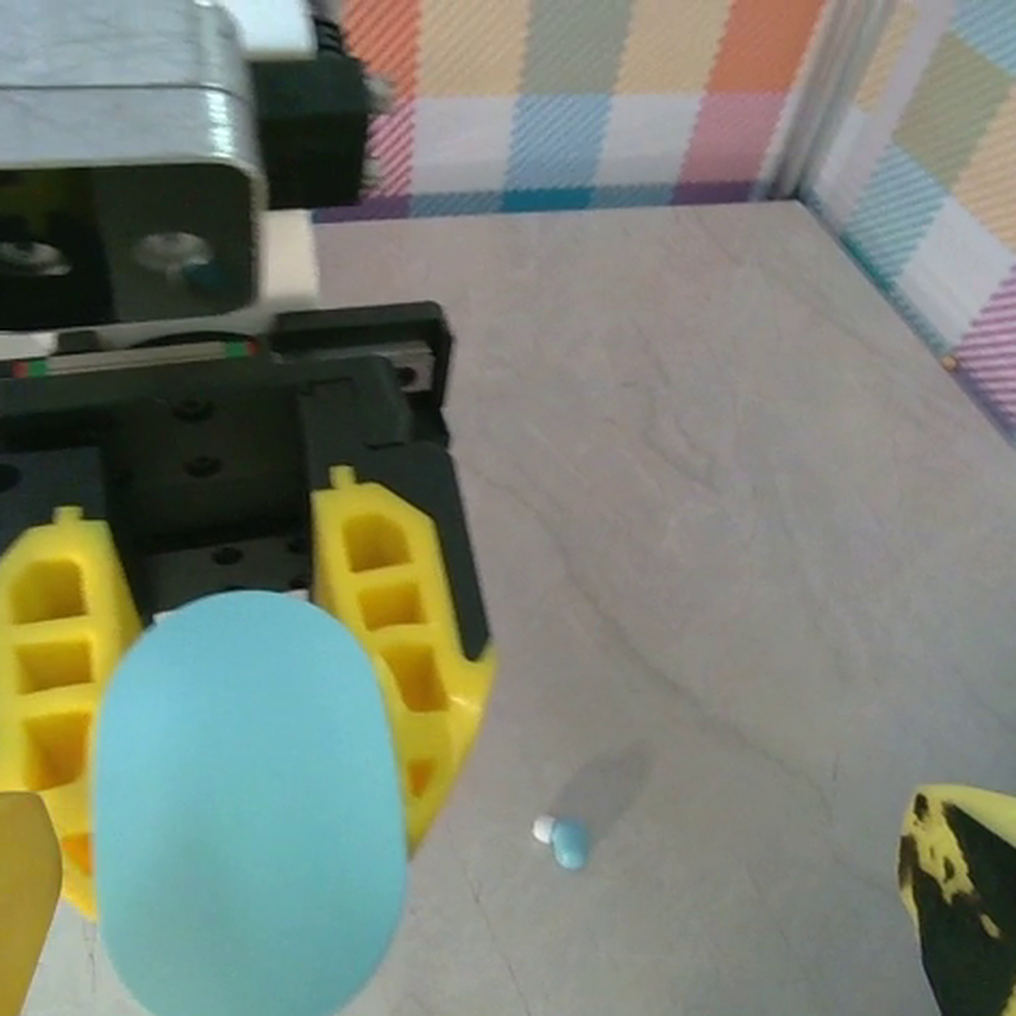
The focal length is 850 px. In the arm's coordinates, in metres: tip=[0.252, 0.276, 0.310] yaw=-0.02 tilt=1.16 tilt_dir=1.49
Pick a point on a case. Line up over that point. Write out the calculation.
Case: pixel (245, 808)
Spot straight below the gripper: below the image
Gap right in the image ≈ -0.028 m
Gap up in the image ≈ 0.008 m
Image right, in the arm's axes = (cos(yaw), sin(yaw)) = (cos(-0.02), sin(-0.02)) = (1.000, -0.020)
Image up, in the arm's axes = (-sin(yaw), cos(yaw)) = (0.020, 1.000)
Move = gap right * image right + gap up * image up = -0.028 * (1.000, -0.020) + 0.008 * (0.020, 1.000) = (-0.028, 0.009) m
Target = tip + move = (0.252, 0.276) + (-0.028, 0.009) = (0.224, 0.285) m
Distance to move = sqrt((-0.028)^2 + 0.009^2) = 0.029 m
Lined up to begin with (within 0.02 m)? 0.029 >= 0.02, so no
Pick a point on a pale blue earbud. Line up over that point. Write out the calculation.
Pale blue earbud: pixel (565, 843)
Spot straight below the gripper: below the image
Gap right in the image ≈ 0.082 m
Gap up in the image ≈ 0.100 m
Image right, in the arm's axes = (cos(yaw), sin(yaw)) = (cos(-0.02), sin(-0.02)) = (1.000, -0.020)
Image up, in the arm's axes = (-sin(yaw), cos(yaw)) = (0.020, 1.000)
Move = gap right * image right + gap up * image up = 0.082 * (1.000, -0.020) + 0.100 * (0.020, 1.000) = (0.084, 0.098) m
Target = tip + move = (0.252, 0.276) + (0.084, 0.098) = (0.336, 0.374) m
Distance to move = sqrt(0.084^2 + 0.098^2) = 0.129 m
Lined up to begin with (within 0.02 m)? 0.129 >= 0.02, so no
